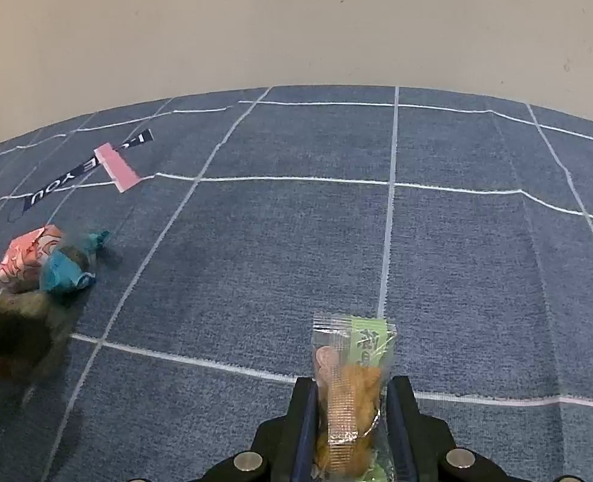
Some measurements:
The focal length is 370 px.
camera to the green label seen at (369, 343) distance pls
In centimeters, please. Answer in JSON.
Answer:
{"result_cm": 12.3}
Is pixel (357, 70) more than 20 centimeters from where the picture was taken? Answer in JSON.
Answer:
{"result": true}
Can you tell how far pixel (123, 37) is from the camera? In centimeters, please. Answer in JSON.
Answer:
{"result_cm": 36.2}
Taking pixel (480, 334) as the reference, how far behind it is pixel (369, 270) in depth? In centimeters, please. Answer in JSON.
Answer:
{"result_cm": 3.3}
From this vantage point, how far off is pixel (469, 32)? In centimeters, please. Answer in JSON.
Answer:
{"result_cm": 27.6}
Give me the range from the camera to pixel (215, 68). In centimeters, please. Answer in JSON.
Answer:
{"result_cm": 36.7}
